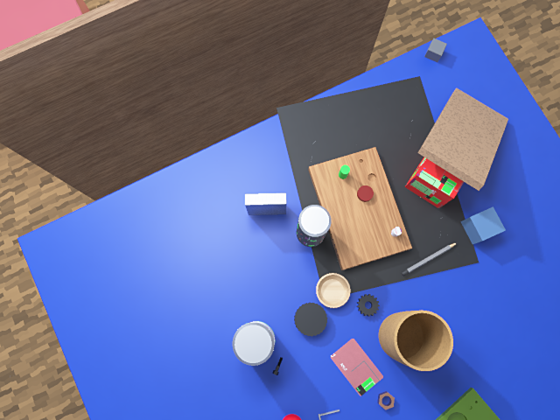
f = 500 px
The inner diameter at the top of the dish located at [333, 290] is 0.06 meters.
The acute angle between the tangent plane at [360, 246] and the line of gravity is 90 degrees.
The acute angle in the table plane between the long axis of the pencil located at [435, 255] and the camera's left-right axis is 29 degrees.
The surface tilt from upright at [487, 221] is 90 degrees.
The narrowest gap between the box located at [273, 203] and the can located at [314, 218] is 0.03 meters.
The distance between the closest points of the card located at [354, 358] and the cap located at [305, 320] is 0.04 meters.
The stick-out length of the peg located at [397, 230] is 0.02 meters.
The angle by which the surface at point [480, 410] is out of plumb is 90 degrees.
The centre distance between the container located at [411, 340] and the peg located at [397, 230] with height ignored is 0.19 meters.
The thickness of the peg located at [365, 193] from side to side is 0.03 meters.
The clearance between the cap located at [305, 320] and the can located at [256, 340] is 0.04 meters.
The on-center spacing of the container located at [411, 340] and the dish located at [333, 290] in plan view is 0.15 meters.
